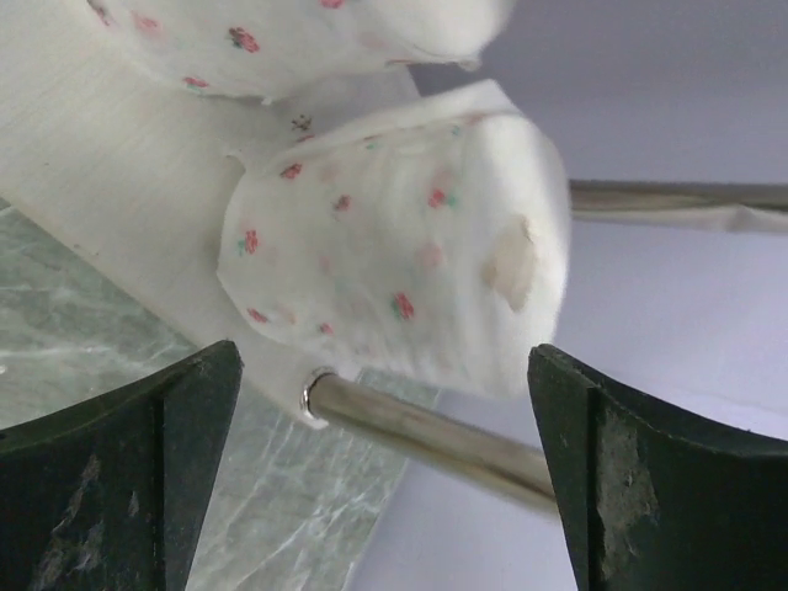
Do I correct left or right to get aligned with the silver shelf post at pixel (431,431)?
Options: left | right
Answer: right
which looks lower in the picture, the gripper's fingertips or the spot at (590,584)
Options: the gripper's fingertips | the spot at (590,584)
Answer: the spot at (590,584)
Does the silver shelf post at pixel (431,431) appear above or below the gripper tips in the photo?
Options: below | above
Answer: below
